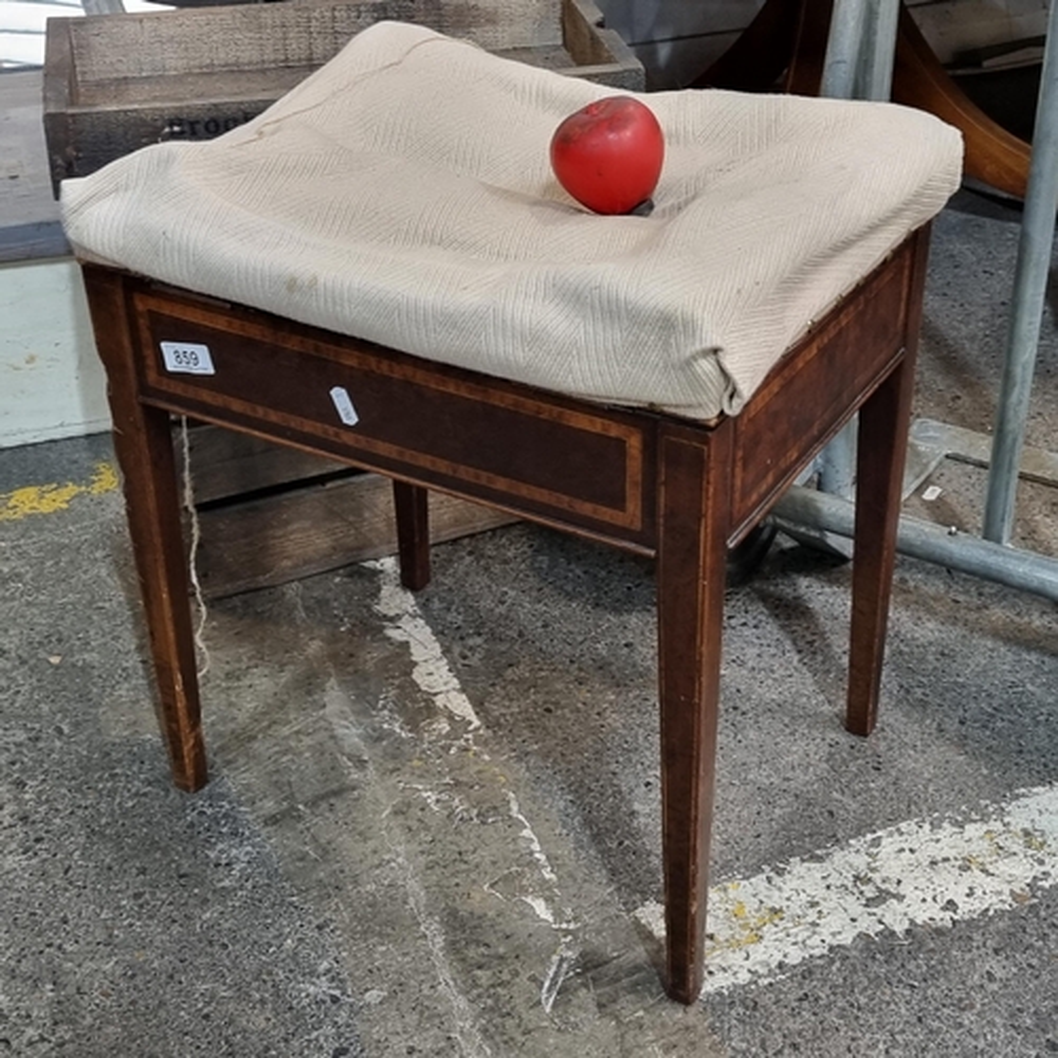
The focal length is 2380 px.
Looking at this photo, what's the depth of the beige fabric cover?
5.5ft

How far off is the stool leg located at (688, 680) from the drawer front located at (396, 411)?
0.9ft

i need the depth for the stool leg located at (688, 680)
5.4ft

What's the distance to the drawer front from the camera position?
5.4ft

